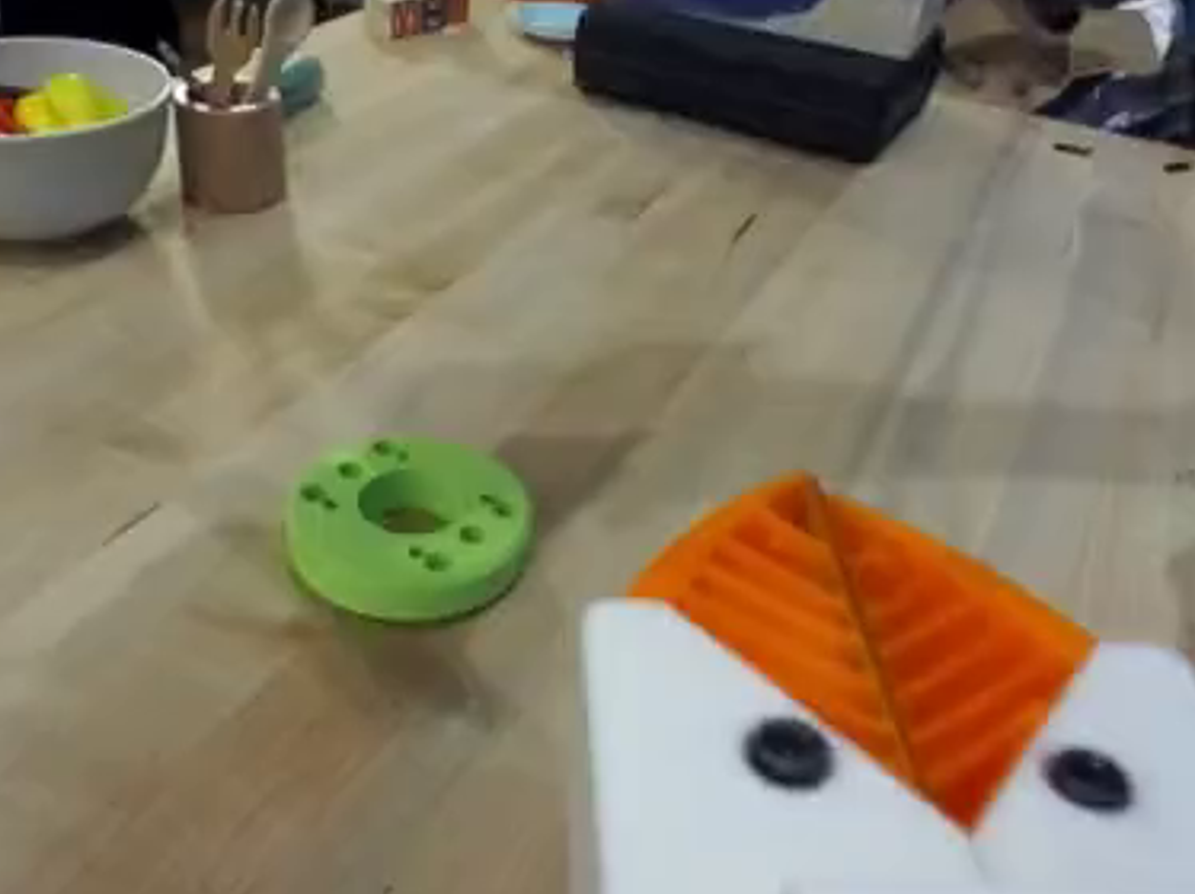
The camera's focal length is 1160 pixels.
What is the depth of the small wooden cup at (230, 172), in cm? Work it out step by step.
Physical size ≈ 5.7 cm
Edges: (230, 106), (230, 212)
Size in pixels = 212 - 106 = 106 px
Depth = focal length * physical size / size in pixels = 1160 * 5.7 / 106 = 62.4 cm
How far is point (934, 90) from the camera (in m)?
0.927
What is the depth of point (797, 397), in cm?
53.9
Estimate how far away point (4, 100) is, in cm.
63.1
